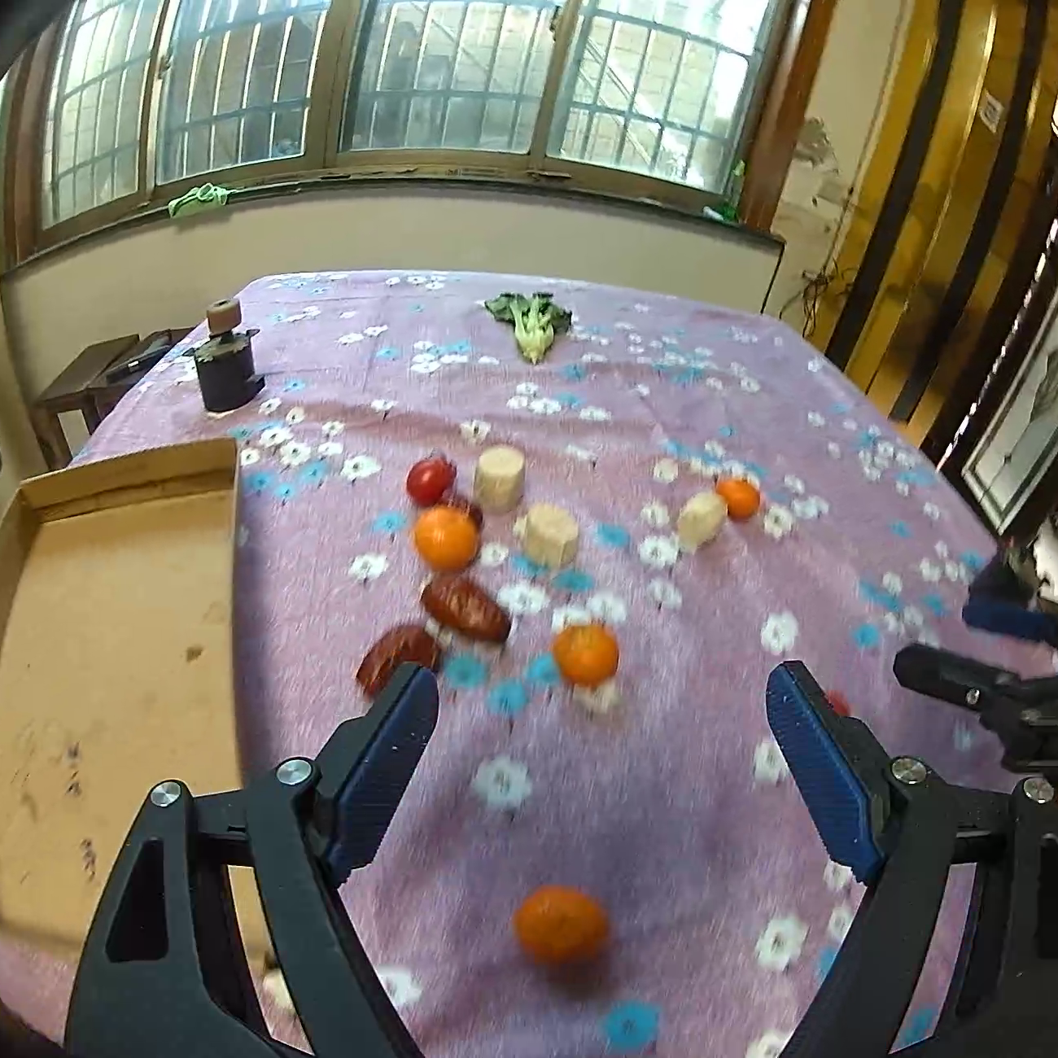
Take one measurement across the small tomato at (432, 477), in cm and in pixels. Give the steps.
Physical span ≈ 3.6 cm
Opposite edges: (412, 503), (447, 459)
Span in pixels = √((447 - 412)² + (503 - 459)²) = 56 px
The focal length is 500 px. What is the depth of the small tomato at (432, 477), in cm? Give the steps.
Distance = focal length × physical span / span in pixels = 500 × 3.6 / 56 = 32.1 cm
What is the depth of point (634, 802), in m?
0.206
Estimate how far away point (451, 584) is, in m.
0.249
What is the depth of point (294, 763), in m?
0.069
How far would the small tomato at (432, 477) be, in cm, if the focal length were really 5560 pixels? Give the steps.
Distance = focal length × physical span / span in pixels = 5560 × 3.6 / 56 = 357.4 cm
